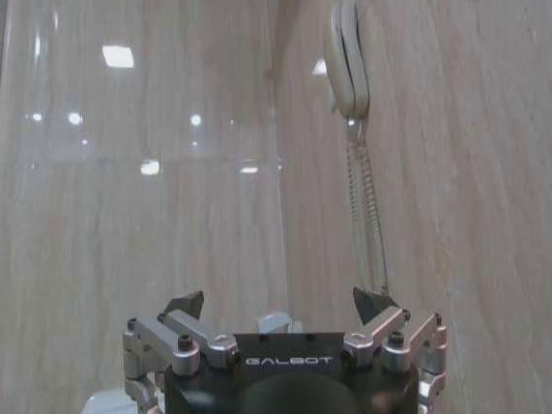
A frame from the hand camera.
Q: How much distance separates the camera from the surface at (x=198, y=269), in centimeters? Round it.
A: 116
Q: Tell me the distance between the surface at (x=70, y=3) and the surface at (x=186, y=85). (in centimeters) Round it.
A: 52
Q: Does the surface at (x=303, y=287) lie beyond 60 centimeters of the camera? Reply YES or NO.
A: YES.
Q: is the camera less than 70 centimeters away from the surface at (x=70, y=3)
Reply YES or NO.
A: NO.
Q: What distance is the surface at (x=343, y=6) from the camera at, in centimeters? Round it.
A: 69
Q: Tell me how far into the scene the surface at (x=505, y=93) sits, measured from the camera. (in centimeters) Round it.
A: 38
